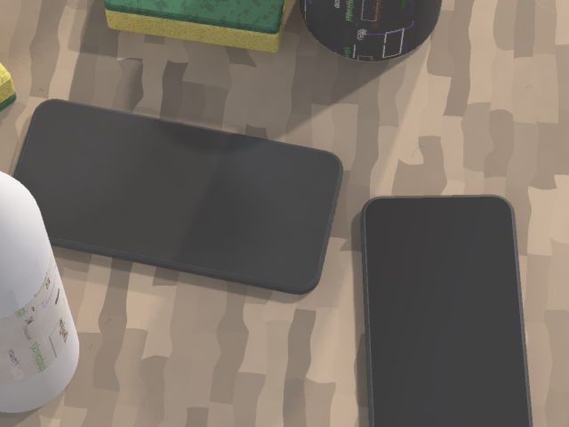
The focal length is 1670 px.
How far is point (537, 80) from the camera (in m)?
0.858
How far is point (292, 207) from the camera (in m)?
0.818
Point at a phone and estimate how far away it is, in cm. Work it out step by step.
Location: (181, 195)
Opposite edges: (17, 164), (331, 226)
Apparent span = sqrt((331 - 17)**2 + (226 - 164)**2) = 320 px
Physical span ~ 15.9 cm
Depth = focal length * physical span / apparent span = 1670 * 15.9 / 320 = 83.0 cm
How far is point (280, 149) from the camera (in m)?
0.832
